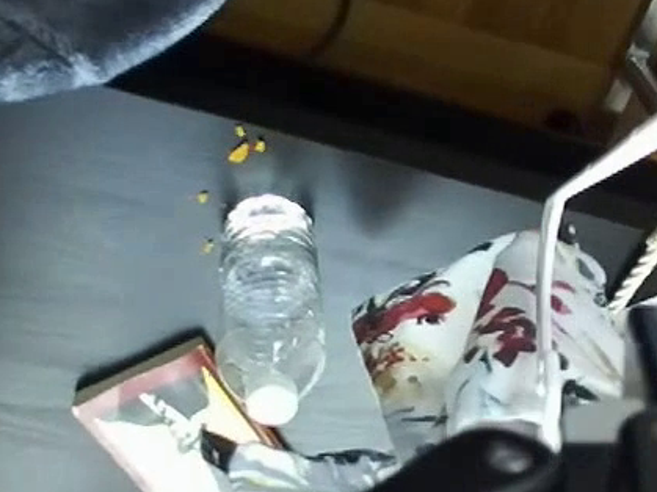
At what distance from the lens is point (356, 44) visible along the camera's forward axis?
4.034 ft

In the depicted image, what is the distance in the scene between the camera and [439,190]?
2.644 ft

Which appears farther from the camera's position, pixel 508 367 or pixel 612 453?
pixel 508 367

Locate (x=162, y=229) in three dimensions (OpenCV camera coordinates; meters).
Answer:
(-0.112, -0.011, 0.815)

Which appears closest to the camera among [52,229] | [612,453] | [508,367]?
[612,453]

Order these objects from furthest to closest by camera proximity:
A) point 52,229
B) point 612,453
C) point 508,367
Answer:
1. point 52,229
2. point 508,367
3. point 612,453

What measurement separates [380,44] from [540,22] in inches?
6.81

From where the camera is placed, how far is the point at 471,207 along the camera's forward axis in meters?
0.815

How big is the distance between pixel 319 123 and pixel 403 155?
0.204 ft

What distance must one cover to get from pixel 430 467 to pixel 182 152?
0.680 metres

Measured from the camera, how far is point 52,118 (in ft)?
2.522

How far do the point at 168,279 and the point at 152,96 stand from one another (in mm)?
140

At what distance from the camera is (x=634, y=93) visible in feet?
3.769

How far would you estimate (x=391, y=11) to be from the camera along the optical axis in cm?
120.9

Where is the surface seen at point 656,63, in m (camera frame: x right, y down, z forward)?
(0.351, -0.196, 1.200)

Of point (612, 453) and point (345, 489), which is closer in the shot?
point (612, 453)

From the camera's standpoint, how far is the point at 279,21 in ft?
3.980

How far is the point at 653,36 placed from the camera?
3.832 ft

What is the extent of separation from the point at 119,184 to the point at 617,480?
2.294 feet

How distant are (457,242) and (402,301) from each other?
187 millimetres

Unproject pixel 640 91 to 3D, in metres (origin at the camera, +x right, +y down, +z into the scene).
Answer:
(0.312, -0.155, 1.120)

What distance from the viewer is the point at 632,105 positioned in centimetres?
122.9
